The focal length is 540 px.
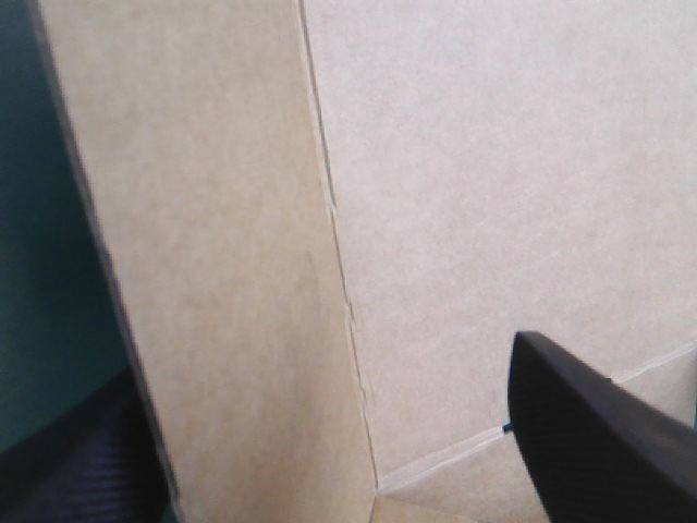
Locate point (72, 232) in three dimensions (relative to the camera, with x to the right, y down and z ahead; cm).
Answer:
(-7.3, -0.1, 14.6)

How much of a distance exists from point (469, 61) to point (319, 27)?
0.06 m

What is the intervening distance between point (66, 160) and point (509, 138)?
5.64 inches

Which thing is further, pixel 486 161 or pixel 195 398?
pixel 486 161

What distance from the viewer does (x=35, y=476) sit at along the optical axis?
0.226 feet

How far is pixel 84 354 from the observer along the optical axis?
0.505 feet

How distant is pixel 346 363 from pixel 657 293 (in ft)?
0.51

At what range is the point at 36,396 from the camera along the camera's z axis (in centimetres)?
15.1

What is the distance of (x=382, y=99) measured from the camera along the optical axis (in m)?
0.17

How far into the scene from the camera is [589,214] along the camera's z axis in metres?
0.22

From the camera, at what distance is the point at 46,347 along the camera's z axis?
150mm

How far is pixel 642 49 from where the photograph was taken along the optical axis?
21.1cm

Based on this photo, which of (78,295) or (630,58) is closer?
(78,295)

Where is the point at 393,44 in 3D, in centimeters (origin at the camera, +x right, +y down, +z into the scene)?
(1.6, -6.0, 17.0)

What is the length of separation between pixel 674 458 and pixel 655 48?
0.19 m

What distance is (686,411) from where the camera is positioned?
0.28m

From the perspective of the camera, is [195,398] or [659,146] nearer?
[195,398]

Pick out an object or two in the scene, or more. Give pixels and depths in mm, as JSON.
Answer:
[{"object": "box", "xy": [490, 162], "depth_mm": 195}]
